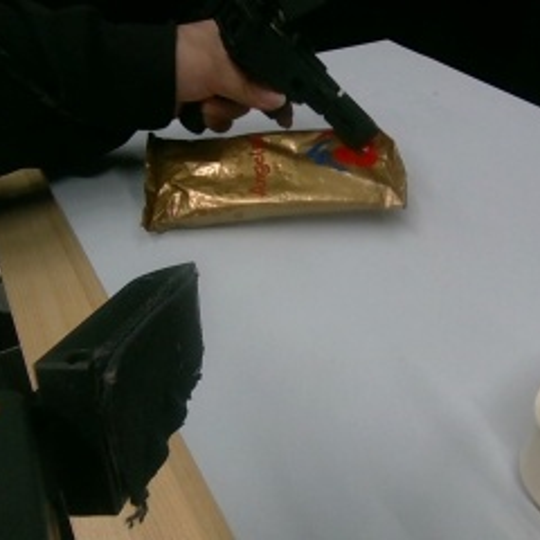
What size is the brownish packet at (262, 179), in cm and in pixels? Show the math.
True span: about 19.4 cm
Opposite edges: (146, 182), (405, 177)
Span in the image = sqrt((405 - 146)^2 + (182 - 177)^2) = 259 px
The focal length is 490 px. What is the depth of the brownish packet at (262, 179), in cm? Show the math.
Depth = focal length * true span / span in the image = 490 * 19.4 / 259 = 36.7 cm
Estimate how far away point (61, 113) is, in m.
0.338
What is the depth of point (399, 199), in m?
0.362
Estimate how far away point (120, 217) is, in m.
0.368
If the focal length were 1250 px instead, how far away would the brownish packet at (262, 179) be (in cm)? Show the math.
Depth = focal length * true span / span in the image = 1250 * 19.4 / 259 = 93.6 cm
